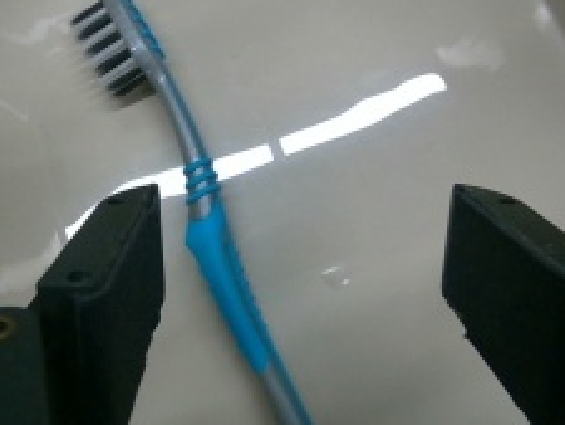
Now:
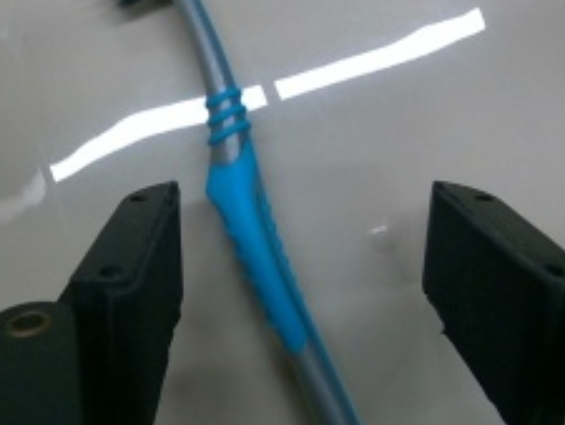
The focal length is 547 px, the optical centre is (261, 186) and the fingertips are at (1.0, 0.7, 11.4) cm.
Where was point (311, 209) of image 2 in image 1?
[274, 255]
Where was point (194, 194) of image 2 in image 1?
[176, 248]
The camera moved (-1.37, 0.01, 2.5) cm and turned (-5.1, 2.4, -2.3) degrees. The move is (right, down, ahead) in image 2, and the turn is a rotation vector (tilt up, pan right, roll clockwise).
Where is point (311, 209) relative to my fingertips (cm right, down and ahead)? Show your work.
In image 1: (274, 255)
Lens distortion: small
Corrected for the turn = (274, 255) rotated by (5.1, -2.4, 2.3) degrees = (249, 206)
Disparity in x = 249 - 311 = -62 px
Pixels from centre = 249 - 261 = -12 px
Depth = (focal length * move right - pixels from centre * move ahead) / disparity = (547 * (-1.37) - (-12) * 2.5) / (-62) = (-749.39 - (-30)) / (-62) = -719.39 / (-62) = 11.6 cm
Right of the camera = (x - centre x) * depth / focal length = (311 - 261) * 11.6 / 547 = 1.1 cm
Down from the camera = (y - centre y) * depth / focal length = (209 - 186) * 11.6 / 547 = 0.5 cm
Offset = (right, down, depth) - fingertips = (1.1, 0.5, 11.6) - (1.0, 0.7, 11.4) = (0.1, -0.2, 0.2) cm
Between the fingers? yes
